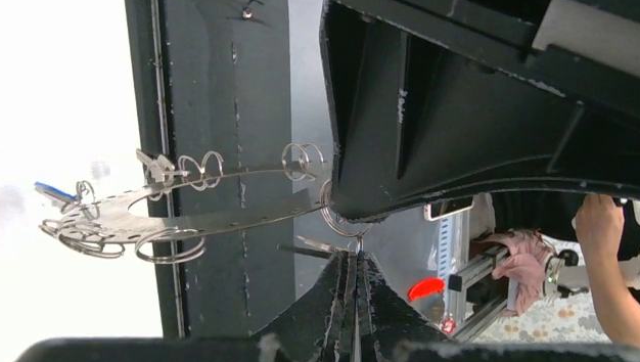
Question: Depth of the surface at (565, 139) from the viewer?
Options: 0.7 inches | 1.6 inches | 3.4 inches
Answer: 3.4 inches

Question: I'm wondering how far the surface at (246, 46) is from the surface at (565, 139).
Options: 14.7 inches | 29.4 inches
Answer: 14.7 inches

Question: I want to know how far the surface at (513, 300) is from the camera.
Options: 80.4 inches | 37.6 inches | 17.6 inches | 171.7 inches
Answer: 37.6 inches

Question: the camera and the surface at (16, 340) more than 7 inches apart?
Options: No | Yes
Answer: Yes

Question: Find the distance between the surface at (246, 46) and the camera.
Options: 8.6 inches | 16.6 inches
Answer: 16.6 inches

